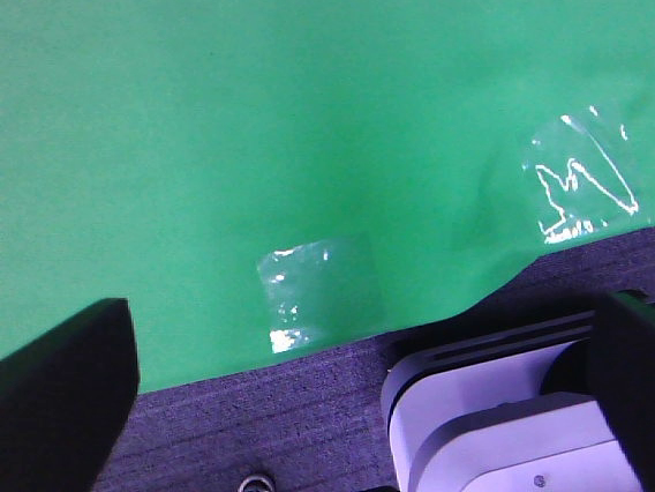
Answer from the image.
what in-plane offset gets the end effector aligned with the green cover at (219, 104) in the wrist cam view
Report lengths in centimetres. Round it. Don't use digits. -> seven centimetres to the left, one centimetre up
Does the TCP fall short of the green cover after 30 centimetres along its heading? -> no
